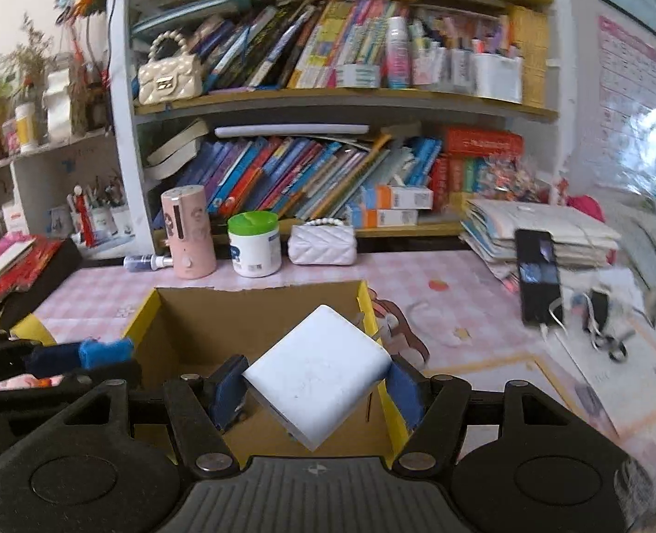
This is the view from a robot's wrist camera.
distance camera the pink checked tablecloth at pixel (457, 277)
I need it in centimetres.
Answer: Roughly 61.5 cm.
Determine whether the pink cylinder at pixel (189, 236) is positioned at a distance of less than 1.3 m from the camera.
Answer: Yep
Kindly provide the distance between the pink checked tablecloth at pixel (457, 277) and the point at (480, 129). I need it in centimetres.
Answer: About 39.5 cm, straight-line.
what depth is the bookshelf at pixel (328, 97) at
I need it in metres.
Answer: The camera is 0.625 m from the bookshelf at pixel (328, 97).
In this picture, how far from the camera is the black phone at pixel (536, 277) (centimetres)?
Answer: Maybe 47.3 cm.
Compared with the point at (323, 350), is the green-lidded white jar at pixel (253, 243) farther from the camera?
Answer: Yep
